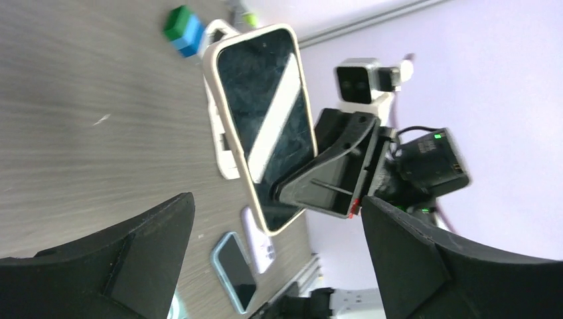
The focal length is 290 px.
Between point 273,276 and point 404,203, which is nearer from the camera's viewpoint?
point 404,203

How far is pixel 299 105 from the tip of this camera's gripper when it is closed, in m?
0.094

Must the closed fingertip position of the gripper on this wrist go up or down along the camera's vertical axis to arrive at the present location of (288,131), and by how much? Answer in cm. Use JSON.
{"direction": "up", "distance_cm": 4.0}

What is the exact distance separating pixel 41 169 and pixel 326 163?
0.295 metres

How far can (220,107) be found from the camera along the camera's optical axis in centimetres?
17.6

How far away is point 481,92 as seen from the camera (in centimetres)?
78.4

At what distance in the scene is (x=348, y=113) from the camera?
28.3cm

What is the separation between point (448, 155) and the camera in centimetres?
29.0

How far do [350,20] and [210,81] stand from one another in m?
0.874

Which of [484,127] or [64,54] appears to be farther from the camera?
[484,127]

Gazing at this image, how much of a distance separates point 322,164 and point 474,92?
0.771 metres

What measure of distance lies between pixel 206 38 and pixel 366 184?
43.8cm

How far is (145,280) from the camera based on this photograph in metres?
0.095

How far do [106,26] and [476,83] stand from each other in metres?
0.876

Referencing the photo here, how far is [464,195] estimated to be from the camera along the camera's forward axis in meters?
0.807

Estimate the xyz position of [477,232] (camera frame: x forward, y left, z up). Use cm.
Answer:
(79.5, -54.7, -20.1)

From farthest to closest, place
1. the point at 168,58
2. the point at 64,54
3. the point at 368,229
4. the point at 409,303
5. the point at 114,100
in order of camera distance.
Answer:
the point at 168,58 → the point at 114,100 → the point at 64,54 → the point at 368,229 → the point at 409,303

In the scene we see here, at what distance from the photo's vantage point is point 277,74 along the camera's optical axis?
196mm

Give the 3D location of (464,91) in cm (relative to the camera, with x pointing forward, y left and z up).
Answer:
(80.0, -51.5, 19.4)

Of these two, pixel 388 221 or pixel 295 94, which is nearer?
pixel 388 221

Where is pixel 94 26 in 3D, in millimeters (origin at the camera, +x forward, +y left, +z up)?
(376, 248, 177)

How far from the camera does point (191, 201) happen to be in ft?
0.471

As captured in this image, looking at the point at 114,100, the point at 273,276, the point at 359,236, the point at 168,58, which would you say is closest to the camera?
the point at 114,100

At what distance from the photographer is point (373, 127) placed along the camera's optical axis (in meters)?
0.263

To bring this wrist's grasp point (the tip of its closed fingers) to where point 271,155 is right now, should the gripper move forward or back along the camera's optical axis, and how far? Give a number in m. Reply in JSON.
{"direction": "forward", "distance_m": 0.062}

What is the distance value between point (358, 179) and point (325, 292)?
18.75 inches

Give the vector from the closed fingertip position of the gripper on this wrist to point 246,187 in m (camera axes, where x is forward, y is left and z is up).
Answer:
(0.055, 0.022, -0.001)
